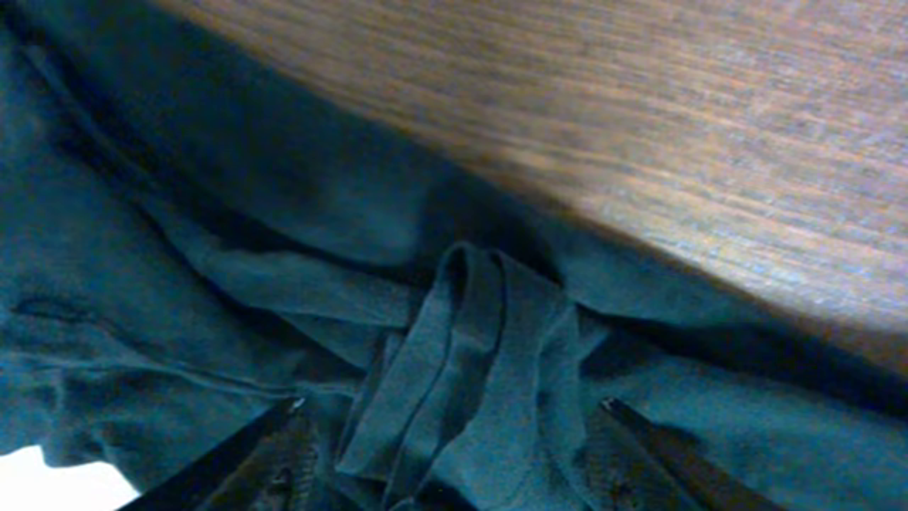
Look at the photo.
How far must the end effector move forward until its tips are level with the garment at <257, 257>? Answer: ~5.2 cm.
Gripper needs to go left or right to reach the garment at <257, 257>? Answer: Left.
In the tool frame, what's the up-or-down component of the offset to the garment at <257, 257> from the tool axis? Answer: 1.3 cm up.
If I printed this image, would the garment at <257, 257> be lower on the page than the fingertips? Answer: No.
